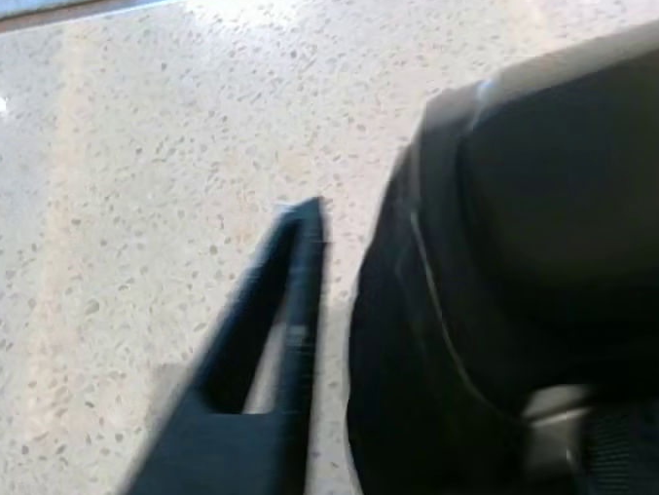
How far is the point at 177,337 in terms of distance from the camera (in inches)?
9.79

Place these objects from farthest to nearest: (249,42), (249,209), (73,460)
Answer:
1. (249,42)
2. (249,209)
3. (73,460)

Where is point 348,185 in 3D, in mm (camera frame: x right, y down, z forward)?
(9, -27, 267)

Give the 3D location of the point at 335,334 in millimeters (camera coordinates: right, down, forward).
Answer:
(3, 33, 237)

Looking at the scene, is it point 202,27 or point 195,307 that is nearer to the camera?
point 195,307

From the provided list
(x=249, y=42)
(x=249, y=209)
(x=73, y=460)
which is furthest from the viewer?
(x=249, y=42)

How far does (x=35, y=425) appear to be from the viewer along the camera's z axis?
0.243m

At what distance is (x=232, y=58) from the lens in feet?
1.023

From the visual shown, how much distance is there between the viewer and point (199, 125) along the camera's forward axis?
0.295 metres

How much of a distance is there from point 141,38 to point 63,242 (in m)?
0.118

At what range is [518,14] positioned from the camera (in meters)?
0.294

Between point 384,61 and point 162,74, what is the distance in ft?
0.361

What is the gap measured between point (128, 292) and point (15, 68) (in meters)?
0.153

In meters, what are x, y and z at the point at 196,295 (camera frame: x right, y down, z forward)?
(-0.053, 0.019, 0.255)

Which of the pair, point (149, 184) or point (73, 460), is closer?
point (73, 460)

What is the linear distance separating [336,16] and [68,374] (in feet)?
0.672

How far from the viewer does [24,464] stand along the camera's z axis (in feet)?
0.777

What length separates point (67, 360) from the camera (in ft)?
0.828

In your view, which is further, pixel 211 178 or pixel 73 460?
pixel 211 178

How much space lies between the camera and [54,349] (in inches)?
10.06

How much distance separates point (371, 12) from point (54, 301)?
19.8cm

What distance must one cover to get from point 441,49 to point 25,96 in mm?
206

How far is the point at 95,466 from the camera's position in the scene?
0.233 metres
